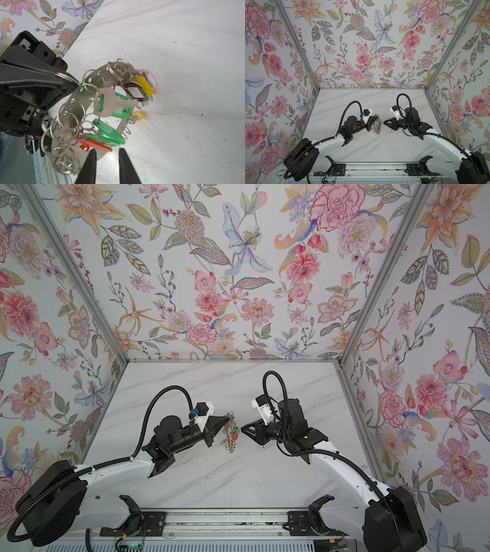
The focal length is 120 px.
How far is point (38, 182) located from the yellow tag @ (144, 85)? 17.7 inches
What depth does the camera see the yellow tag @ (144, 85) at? 5.6 inches
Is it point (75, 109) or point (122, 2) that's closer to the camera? point (75, 109)
